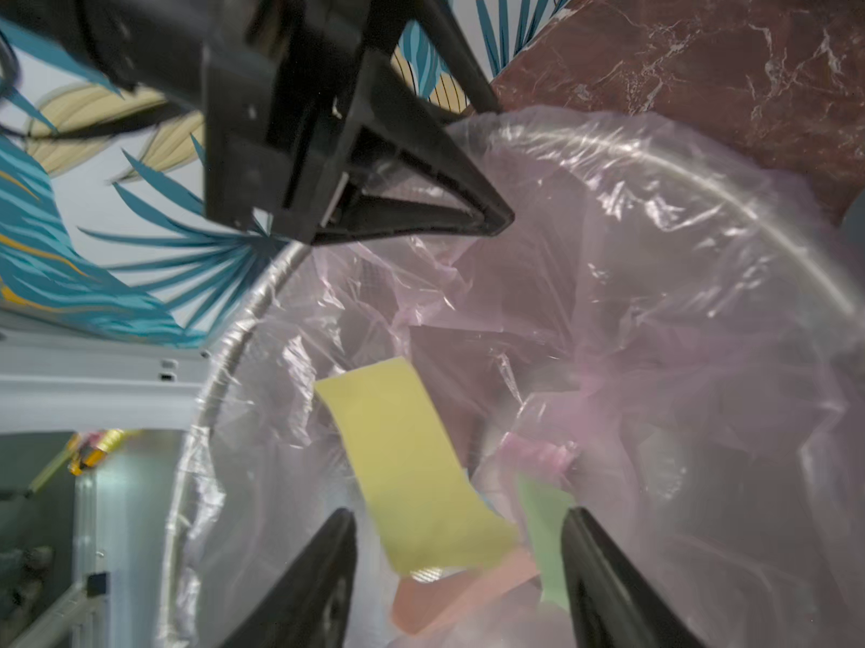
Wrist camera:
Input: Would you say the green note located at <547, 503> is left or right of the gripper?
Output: right
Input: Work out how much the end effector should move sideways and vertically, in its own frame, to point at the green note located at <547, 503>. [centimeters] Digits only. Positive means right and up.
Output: (5.1, -9.8)
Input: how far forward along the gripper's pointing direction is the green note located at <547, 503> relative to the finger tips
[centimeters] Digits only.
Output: 8.4
